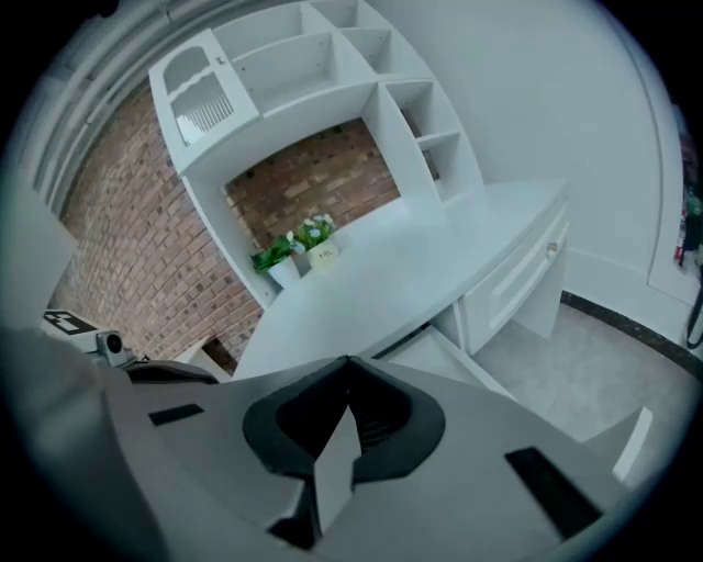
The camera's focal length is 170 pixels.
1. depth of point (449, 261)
Roughly 24.0 cm.
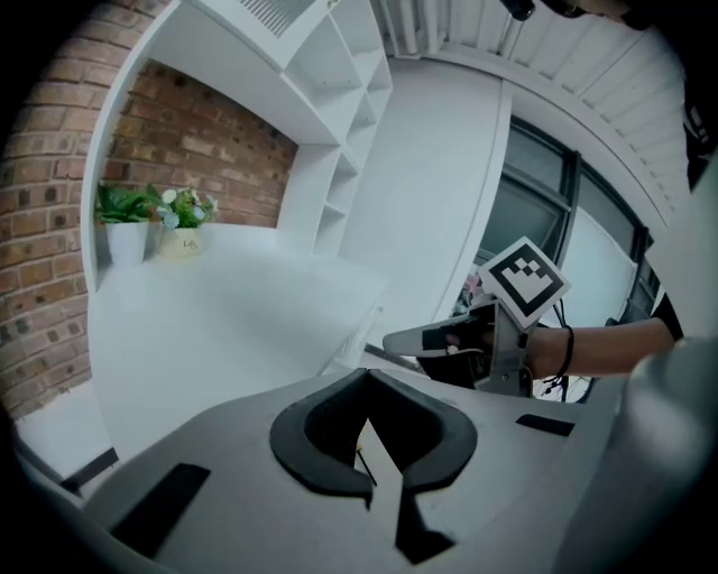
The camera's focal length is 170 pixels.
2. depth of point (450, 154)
Roughly 94.0 cm.
